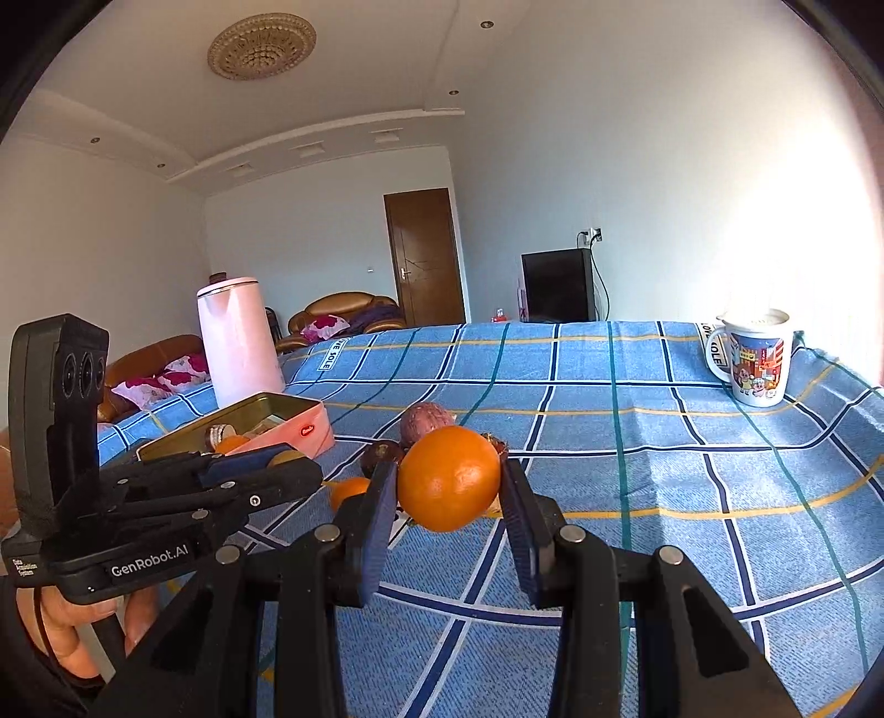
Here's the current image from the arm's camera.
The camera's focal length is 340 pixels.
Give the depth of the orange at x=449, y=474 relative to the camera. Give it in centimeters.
roughly 10.6 centimeters

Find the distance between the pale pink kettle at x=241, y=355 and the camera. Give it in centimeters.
roughly 48.6 centimeters

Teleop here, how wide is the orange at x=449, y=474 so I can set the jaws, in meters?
roughly 0.034 meters

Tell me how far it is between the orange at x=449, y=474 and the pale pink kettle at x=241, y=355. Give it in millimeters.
roughly 514 millimeters

